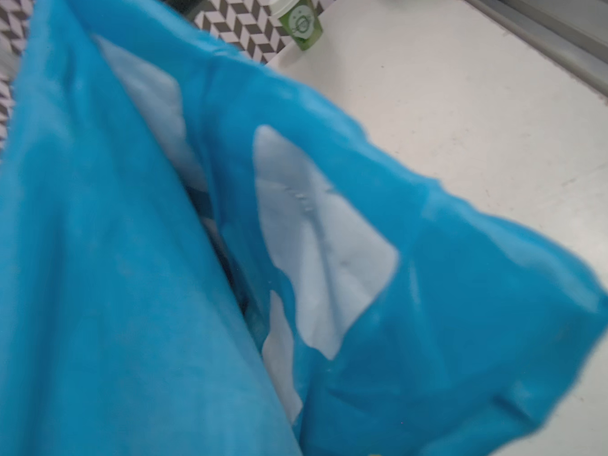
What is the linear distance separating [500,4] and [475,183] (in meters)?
0.167

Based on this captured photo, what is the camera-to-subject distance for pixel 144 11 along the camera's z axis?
2.57 inches

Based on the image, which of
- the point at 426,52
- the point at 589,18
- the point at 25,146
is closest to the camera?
the point at 25,146

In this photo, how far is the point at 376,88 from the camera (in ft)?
0.970

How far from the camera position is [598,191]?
162 mm

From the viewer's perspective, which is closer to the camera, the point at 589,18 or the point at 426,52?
the point at 589,18

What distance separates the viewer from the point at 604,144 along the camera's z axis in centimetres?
17.1

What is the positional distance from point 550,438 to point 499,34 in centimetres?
25.0

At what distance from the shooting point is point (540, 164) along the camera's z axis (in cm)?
18.3

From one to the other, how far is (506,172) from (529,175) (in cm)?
1.1

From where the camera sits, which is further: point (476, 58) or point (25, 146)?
point (476, 58)

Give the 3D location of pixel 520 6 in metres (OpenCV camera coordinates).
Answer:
(0.163, -0.158, 0.255)

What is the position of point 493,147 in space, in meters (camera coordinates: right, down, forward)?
(0.117, -0.047, 0.203)

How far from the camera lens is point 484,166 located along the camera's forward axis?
20.0 centimetres

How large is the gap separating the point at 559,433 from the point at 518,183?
0.386 feet

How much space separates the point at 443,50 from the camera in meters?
0.270

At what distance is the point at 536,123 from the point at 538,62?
0.162 feet

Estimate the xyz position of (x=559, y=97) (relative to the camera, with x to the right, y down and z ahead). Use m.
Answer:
(0.150, -0.072, 0.197)

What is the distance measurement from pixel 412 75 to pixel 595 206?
0.169 metres

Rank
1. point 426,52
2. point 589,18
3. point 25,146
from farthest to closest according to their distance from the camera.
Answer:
1. point 426,52
2. point 589,18
3. point 25,146

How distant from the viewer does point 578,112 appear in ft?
0.612

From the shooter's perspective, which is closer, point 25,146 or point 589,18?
point 25,146

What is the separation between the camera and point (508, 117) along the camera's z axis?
0.208 m
